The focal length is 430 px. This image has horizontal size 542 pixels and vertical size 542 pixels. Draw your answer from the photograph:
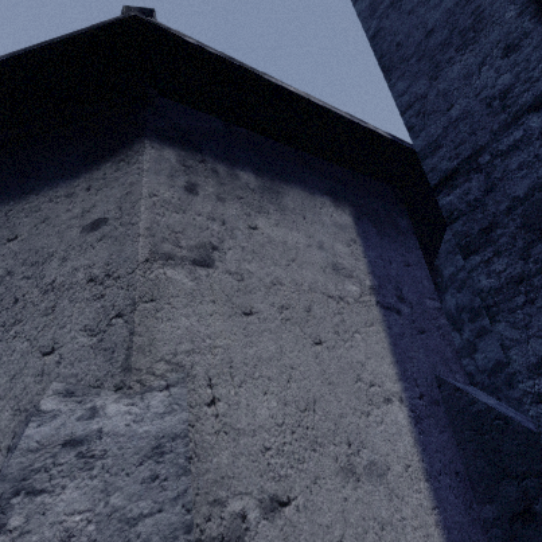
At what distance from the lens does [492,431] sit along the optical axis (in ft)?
10.8

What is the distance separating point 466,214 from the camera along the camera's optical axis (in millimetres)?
3284

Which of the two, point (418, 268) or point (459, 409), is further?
point (418, 268)

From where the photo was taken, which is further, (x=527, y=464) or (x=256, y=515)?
(x=527, y=464)

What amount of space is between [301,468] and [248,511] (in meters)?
0.40

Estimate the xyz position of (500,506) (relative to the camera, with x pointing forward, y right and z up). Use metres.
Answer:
(3.13, 1.65, -1.65)

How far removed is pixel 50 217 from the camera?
308 cm

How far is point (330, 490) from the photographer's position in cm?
267

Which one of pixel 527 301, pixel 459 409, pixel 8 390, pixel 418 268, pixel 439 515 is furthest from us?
pixel 418 268

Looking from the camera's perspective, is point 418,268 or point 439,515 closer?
point 439,515

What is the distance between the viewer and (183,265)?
2.83 meters

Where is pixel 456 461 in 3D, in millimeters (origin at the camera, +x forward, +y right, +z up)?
(3331, 1421, -1425)

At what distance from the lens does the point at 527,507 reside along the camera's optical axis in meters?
3.03

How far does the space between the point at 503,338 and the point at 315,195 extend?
1972 mm

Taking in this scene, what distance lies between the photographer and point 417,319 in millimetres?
3908

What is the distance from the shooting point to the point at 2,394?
8.45ft

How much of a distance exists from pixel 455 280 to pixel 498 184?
3.29 m

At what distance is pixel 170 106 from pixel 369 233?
2137 mm

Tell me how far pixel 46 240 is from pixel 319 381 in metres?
2.03

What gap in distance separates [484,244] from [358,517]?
2015 mm

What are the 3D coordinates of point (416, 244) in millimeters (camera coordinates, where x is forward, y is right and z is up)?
(4533, 1590, 305)

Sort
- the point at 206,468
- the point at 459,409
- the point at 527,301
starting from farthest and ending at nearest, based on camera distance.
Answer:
the point at 459,409 > the point at 527,301 > the point at 206,468

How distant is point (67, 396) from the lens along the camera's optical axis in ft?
7.72
